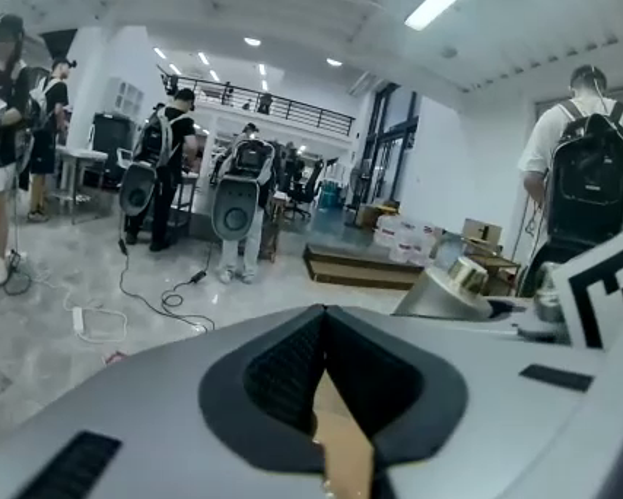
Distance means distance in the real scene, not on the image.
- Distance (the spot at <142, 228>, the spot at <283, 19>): 298cm
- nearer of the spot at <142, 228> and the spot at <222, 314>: the spot at <222, 314>
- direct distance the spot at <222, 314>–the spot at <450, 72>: 364cm
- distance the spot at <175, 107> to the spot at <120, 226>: 152cm
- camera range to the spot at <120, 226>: 207cm
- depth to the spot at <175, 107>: 152cm
